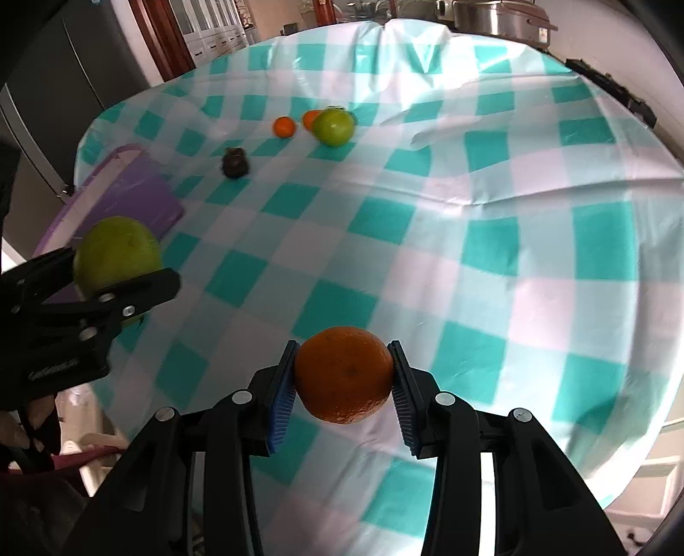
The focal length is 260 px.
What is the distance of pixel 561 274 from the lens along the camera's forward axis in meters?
0.158

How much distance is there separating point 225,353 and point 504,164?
1.016 feet

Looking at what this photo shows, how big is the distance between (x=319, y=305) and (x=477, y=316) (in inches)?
5.16

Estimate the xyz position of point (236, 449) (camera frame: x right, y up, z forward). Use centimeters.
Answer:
(-2.8, -4.4, 5.5)

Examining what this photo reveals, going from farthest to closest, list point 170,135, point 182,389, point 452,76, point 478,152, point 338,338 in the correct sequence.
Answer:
point 170,135, point 452,76, point 478,152, point 182,389, point 338,338

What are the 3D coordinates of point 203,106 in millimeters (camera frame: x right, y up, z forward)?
(-311, 391, 424)

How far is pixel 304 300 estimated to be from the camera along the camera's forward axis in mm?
223

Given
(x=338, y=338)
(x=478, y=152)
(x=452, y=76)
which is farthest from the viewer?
(x=452, y=76)

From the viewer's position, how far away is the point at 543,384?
5.85 inches

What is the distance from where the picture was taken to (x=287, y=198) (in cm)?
29.5

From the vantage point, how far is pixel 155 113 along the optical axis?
0.354 m

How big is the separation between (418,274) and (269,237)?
15.5cm

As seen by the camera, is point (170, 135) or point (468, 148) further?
point (170, 135)

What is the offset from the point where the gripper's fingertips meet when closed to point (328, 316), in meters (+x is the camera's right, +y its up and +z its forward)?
(-0.014, 0.010, 0.083)

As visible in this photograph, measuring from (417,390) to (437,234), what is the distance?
0.186 meters

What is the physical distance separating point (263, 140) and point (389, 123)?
21.1 centimetres

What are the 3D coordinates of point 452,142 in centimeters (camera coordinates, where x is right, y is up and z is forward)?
(12.7, 16.5, 25.7)

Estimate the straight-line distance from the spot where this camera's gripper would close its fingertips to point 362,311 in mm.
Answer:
83

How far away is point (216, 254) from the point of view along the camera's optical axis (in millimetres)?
268

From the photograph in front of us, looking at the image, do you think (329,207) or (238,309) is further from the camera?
(329,207)

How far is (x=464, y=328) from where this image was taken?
189 mm

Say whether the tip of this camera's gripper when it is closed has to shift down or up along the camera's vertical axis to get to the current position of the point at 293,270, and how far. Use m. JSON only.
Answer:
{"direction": "up", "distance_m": 0.048}

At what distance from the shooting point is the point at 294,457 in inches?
6.23

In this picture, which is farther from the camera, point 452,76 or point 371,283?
point 452,76

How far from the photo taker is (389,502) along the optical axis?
0.133 m

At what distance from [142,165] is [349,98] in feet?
1.117

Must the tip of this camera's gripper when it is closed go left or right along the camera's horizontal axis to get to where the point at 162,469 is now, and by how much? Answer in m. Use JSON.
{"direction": "left", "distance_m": 0.048}
